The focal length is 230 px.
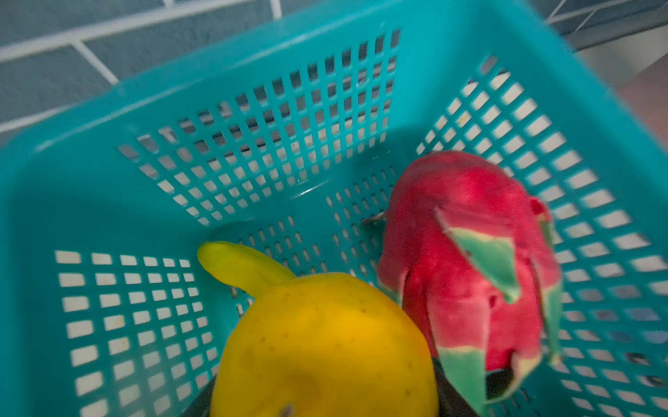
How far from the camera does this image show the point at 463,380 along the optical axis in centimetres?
10.4

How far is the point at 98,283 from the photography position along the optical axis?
0.391 ft

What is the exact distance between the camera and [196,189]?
0.161m

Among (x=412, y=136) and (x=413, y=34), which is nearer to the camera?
(x=413, y=34)

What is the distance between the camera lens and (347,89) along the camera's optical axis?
0.150 meters

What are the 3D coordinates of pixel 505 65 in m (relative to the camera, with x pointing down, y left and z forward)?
(-0.077, -0.091, 0.119)

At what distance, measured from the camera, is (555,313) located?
101 mm

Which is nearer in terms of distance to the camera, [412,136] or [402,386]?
[402,386]

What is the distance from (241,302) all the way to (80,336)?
90 millimetres

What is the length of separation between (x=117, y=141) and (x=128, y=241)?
0.186 feet

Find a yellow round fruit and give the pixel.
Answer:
(325,346)

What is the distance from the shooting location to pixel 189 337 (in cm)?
15.7

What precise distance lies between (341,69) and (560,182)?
0.411 feet

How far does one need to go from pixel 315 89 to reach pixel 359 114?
4.3cm

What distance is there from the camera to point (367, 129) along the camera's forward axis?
18.2 cm

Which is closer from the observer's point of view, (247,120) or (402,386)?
(402,386)

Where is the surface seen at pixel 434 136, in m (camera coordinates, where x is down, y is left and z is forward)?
(-0.065, -0.084, 0.178)

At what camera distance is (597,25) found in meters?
0.266
